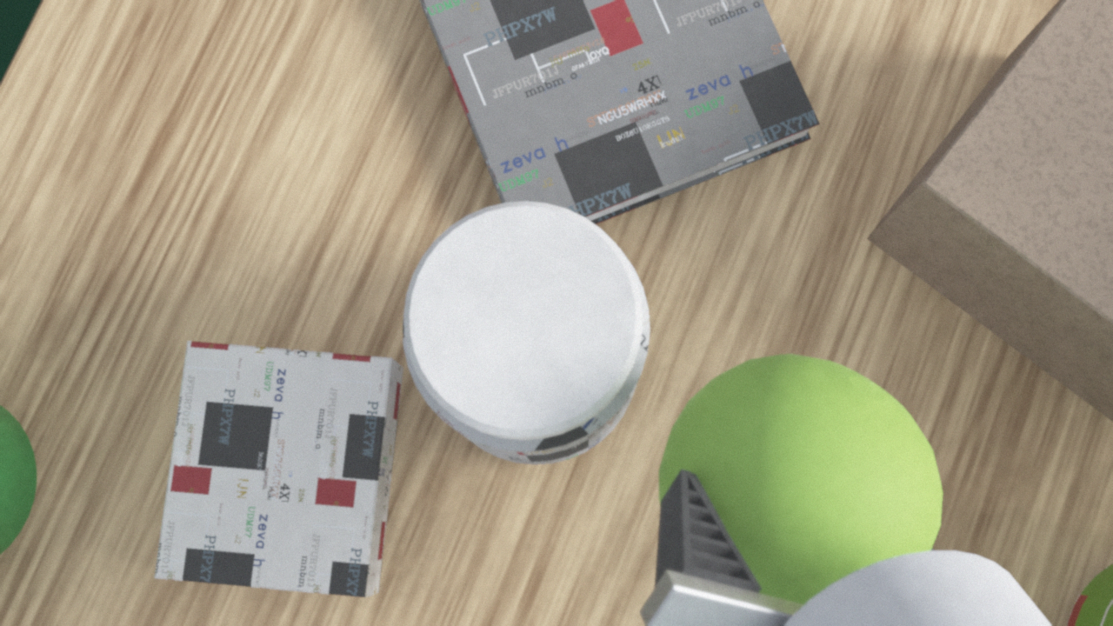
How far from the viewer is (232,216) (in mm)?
470

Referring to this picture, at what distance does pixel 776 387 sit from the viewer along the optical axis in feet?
1.029

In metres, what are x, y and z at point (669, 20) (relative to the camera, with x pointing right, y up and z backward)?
(0.042, 0.110, -0.460)

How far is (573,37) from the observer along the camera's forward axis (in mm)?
460

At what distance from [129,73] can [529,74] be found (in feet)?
0.526

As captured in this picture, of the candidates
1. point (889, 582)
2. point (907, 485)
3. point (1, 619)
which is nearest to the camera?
point (889, 582)

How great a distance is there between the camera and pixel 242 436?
16.79 inches

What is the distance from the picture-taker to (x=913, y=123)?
47.0 centimetres

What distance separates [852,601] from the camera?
261mm

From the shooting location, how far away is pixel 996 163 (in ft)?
1.270

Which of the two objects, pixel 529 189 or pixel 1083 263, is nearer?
pixel 1083 263

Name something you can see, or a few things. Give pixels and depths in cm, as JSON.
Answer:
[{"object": "jar", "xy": [526, 331], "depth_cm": 34.9}]

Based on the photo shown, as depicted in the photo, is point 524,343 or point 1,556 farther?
point 1,556

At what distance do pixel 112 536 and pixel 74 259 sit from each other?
0.107m

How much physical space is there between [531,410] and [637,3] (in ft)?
0.621

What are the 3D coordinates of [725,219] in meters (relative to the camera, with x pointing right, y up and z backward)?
(0.065, 0.036, -0.466)

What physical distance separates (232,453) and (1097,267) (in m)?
0.292

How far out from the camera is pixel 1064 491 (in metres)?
0.446
